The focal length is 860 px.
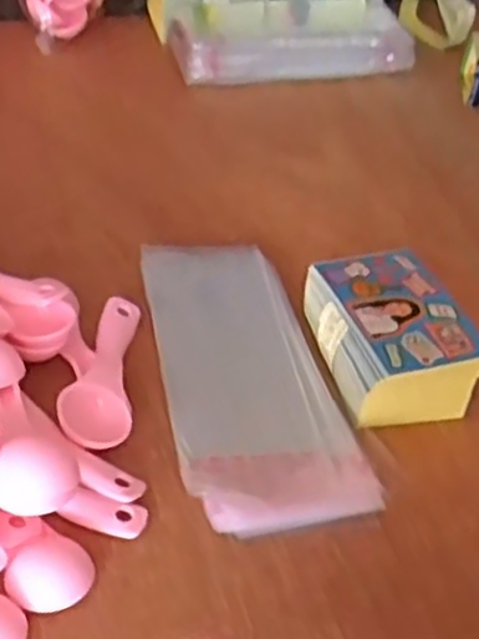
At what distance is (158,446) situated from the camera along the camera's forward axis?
0.427 m

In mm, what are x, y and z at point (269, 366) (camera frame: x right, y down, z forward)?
(16, 26, 477)

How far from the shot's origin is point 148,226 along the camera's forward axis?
0.586 meters

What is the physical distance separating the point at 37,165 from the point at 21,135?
0.143ft

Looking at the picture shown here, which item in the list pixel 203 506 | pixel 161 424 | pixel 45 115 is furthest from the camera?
pixel 45 115

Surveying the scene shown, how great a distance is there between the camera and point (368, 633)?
1.171ft

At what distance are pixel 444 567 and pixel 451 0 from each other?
62.7 centimetres

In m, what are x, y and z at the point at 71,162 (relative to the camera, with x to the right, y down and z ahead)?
(-0.124, -0.115, 0.652)

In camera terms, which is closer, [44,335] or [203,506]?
[203,506]

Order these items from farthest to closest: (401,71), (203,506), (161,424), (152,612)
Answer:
(401,71) → (161,424) → (203,506) → (152,612)

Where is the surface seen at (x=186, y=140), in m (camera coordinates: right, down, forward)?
(-0.042, -0.137, 0.687)

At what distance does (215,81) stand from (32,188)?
0.215 meters

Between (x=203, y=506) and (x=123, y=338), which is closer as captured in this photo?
(x=203, y=506)

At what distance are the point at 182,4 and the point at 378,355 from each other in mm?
490

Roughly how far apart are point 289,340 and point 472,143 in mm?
322

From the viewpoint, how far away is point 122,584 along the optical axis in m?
0.363

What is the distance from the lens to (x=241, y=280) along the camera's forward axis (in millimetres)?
533

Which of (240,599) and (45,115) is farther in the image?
(45,115)

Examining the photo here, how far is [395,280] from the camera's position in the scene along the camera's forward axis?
48.5 cm

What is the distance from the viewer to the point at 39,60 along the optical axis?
0.768m

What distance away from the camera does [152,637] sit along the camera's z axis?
1.132ft

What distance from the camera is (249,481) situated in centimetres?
40.4

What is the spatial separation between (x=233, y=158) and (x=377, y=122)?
0.142 metres
